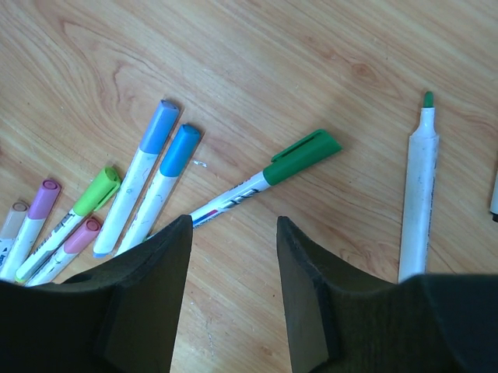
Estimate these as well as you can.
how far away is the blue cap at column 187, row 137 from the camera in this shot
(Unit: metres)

0.167 metres

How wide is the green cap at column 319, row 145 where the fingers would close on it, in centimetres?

1.4 centimetres

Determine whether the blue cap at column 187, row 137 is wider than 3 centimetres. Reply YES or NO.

NO

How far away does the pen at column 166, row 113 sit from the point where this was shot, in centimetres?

16.5 centimetres

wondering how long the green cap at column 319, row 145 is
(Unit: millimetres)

40 millimetres

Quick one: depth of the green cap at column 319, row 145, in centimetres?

15.1 centimetres

